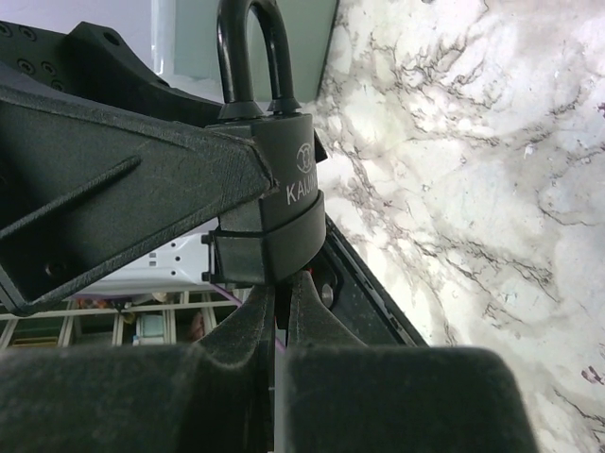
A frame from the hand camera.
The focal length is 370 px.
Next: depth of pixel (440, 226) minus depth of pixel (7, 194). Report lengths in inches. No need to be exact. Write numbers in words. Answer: Eight inches.
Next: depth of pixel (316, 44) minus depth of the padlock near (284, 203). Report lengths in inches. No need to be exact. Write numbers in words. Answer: Fourteen inches.
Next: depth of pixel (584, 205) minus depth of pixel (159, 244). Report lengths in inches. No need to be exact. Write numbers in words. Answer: Four inches.
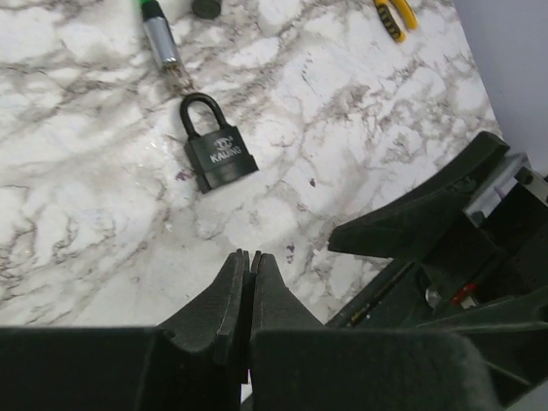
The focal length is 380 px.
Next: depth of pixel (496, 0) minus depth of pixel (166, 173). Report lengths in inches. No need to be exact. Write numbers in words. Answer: Twelve inches.
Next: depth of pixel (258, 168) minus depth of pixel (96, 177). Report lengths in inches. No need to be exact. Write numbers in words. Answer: Two inches.
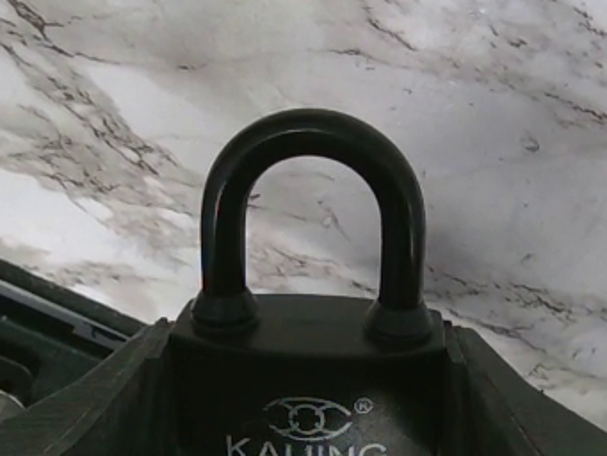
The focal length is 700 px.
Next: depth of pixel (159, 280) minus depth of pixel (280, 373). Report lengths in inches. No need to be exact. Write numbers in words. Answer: Six inches.
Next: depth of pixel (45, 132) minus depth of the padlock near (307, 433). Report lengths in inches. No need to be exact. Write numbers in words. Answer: Five inches.
